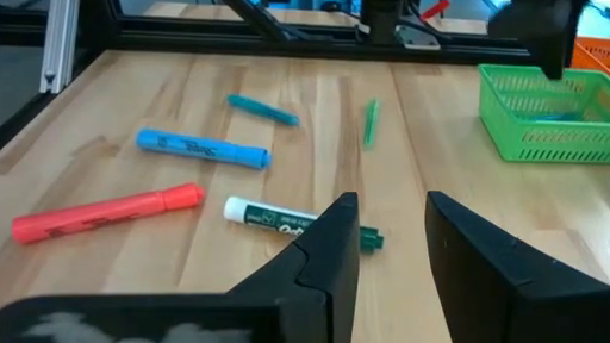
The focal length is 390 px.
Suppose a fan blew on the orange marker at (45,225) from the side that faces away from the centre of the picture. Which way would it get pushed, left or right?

right

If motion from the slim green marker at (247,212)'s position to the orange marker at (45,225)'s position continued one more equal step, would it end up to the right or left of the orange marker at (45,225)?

left

